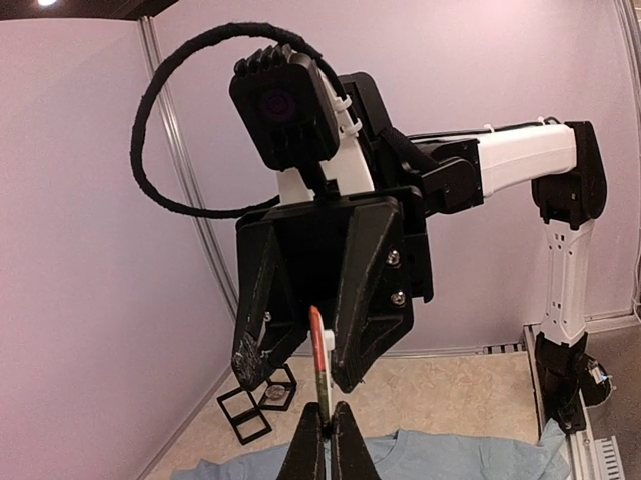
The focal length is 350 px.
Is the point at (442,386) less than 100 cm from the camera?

Yes.

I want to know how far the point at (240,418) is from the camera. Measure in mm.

Approximately 671 mm.

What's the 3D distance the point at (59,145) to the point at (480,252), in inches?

Approximately 33.9 in.

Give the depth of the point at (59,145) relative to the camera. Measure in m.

Approximately 0.524 m.

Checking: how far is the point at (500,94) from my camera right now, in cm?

Approximately 54.4 cm.

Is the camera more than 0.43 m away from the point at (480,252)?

Yes.

